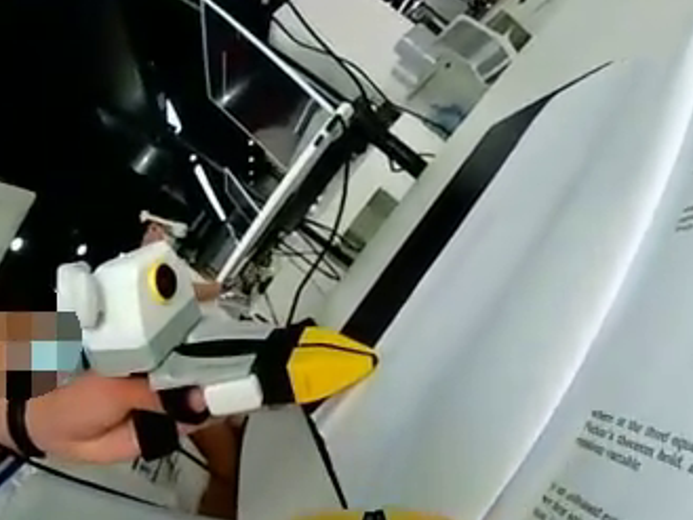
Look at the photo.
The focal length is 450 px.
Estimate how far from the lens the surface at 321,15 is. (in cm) 410.0 cm
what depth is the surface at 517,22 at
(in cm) 253.2 cm
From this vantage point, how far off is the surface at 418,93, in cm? 396.5 cm
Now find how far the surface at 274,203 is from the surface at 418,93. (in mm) 3861 mm
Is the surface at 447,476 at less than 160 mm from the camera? yes
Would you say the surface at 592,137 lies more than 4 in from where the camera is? yes
